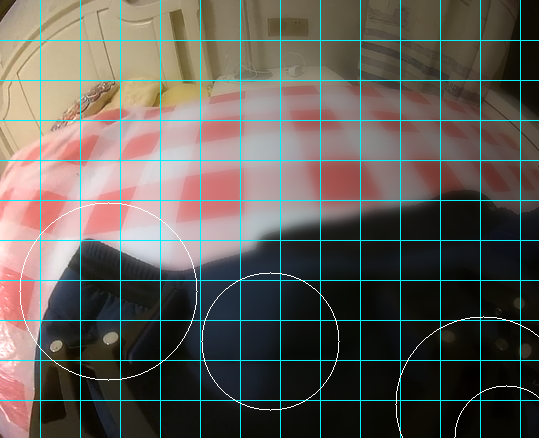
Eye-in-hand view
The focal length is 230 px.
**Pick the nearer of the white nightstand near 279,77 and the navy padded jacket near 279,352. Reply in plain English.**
Pretty sure it's the navy padded jacket.

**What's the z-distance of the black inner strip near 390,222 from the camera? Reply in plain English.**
Somewhere near 13.9 cm.

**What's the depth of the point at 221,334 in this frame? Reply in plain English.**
About 8.9 cm.

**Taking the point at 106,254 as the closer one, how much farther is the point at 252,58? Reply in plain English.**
The point at 252,58 is 72.1 cm farther back.

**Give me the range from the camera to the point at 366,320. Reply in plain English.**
Close to 9.2 cm.

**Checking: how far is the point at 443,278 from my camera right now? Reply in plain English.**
Its depth is about 9.8 cm.

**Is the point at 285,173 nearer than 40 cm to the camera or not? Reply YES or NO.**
YES

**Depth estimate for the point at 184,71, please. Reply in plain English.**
Around 81.0 cm.

